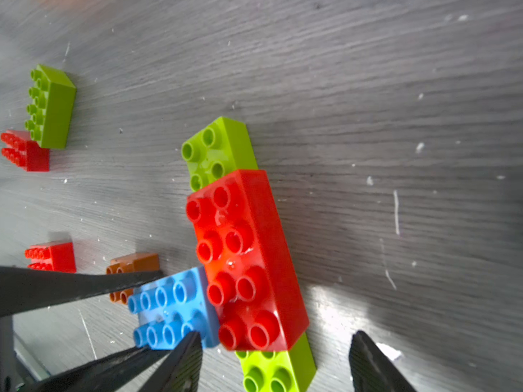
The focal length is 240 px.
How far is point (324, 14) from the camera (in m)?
0.107
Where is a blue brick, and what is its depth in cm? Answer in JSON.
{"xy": [171, 304], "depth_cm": 11.9}
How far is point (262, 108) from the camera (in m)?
0.127
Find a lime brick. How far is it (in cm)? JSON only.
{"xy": [279, 373], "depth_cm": 10.6}
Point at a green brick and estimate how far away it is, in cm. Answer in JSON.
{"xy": [53, 90], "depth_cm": 22.0}
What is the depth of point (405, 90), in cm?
9.4
